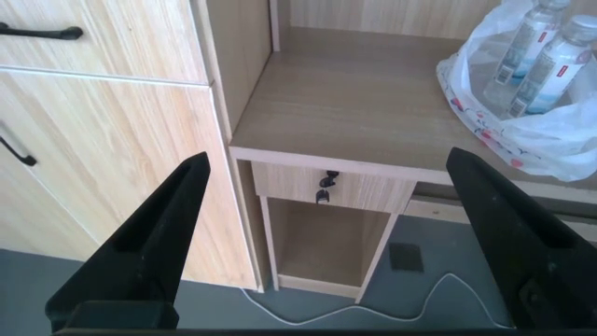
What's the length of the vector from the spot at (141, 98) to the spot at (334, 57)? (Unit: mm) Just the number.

420

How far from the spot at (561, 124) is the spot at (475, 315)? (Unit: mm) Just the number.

835

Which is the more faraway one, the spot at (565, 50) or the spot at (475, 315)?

spot at (475, 315)

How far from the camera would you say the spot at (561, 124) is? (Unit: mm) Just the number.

397

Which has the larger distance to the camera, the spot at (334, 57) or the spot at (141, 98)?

spot at (334, 57)

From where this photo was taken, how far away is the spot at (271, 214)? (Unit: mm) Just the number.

723

